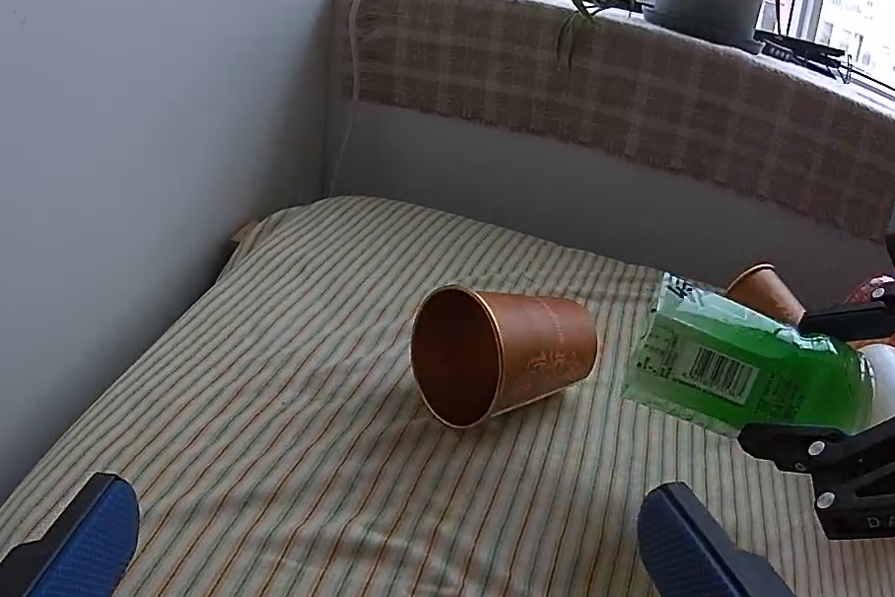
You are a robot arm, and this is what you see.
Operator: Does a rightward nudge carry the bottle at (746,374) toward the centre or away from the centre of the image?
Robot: away from the centre
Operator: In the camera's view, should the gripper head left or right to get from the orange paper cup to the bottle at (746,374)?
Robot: right
